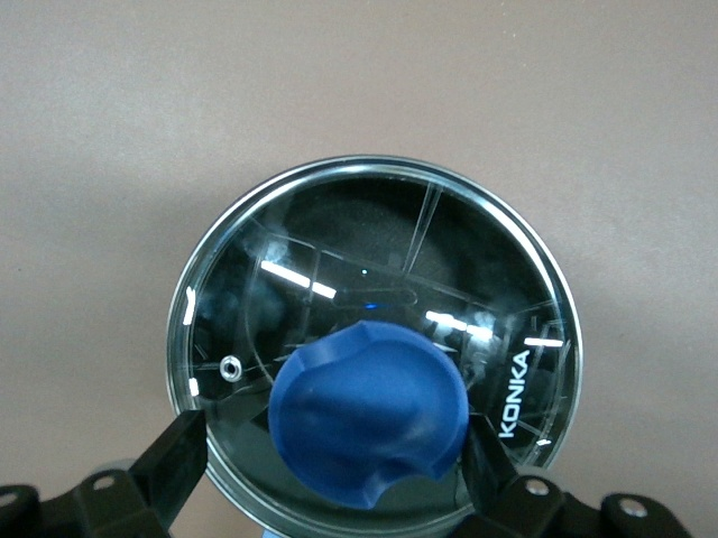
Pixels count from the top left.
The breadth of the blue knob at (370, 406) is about 5.9 centimeters.
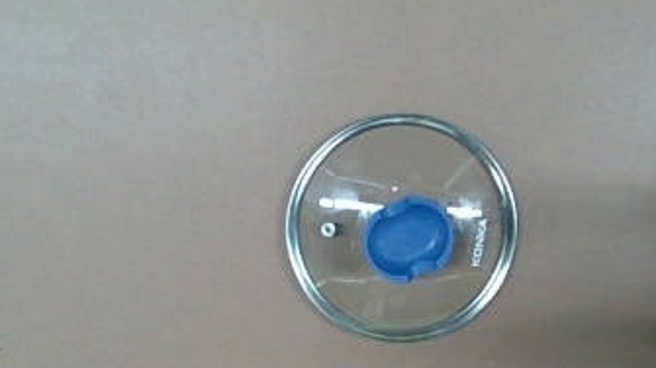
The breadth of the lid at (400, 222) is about 17.3 centimeters.
